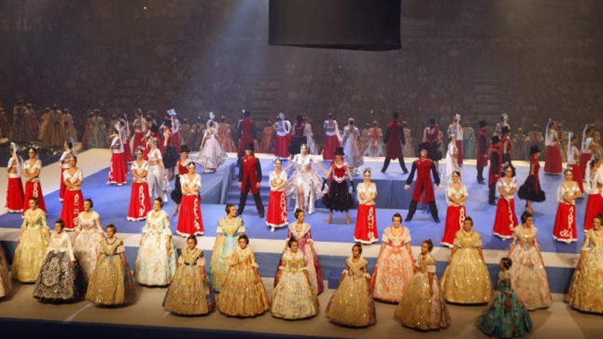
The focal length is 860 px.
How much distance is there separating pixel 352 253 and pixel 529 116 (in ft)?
42.5

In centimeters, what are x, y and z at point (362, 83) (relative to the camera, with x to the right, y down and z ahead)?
(155, -219, 2184)

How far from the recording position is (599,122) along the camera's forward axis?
68.1 feet

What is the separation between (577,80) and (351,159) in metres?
8.93

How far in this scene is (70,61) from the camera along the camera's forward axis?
73.7ft

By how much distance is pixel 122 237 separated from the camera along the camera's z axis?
435 inches

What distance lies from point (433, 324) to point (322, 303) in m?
1.39

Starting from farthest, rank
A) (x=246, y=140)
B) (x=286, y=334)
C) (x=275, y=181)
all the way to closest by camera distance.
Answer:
(x=246, y=140) > (x=275, y=181) > (x=286, y=334)

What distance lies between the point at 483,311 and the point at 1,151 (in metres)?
10.7

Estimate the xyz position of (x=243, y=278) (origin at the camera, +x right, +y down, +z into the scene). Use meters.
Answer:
(-0.62, 1.17, 9.23)

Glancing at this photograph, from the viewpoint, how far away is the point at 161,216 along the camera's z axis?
393 inches

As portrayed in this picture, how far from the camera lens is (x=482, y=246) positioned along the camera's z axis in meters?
10.7

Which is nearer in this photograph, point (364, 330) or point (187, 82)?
point (364, 330)

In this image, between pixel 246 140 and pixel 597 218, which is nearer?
pixel 597 218

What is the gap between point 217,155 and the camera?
583 inches

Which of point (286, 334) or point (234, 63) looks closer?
point (286, 334)

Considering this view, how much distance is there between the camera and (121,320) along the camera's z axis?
916cm

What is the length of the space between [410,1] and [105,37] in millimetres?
7923

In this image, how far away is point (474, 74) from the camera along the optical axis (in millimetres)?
21578

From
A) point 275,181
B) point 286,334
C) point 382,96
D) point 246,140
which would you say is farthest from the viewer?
point 382,96

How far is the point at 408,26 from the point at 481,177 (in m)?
8.37

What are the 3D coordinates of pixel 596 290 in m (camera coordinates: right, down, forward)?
(3.22, 1.32, 9.42)

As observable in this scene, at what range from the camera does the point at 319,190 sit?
39.9ft
